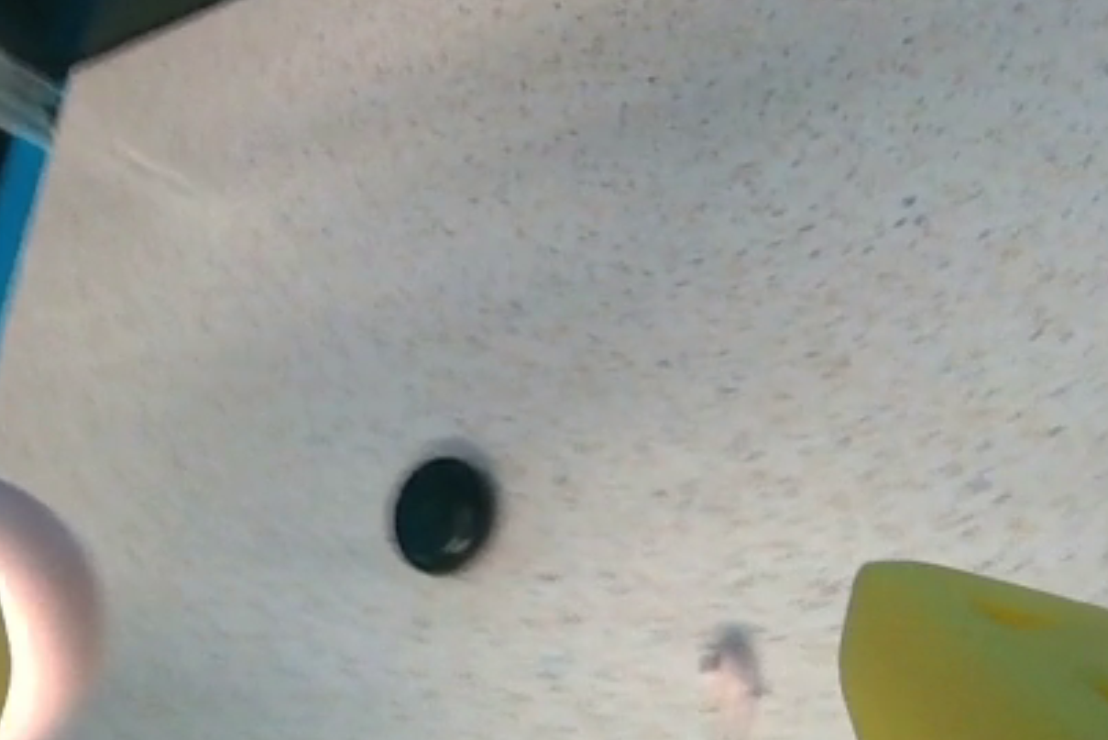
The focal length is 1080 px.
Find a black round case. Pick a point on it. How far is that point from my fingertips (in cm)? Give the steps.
Where the fingertips would meet: pixel (421, 617), depth ~ 9.3 cm
Black round case: pixel (441, 515), depth ~ 44.5 cm
Ahead = object depth - fingertip depth = 44.5 - 9.3 = 35.2 cm
Right of the fingertips ~ 1.3 cm
Down from the fingertips ~ 8.9 cm
Distance = sqrt(ahead**2 + right**2 + down**2) = sqrt(35.2**2 + 1.3**2 + 8.9**2) = 36.3 cm
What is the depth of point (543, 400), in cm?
45.8
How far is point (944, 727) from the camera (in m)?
0.077
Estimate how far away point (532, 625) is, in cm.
41.8
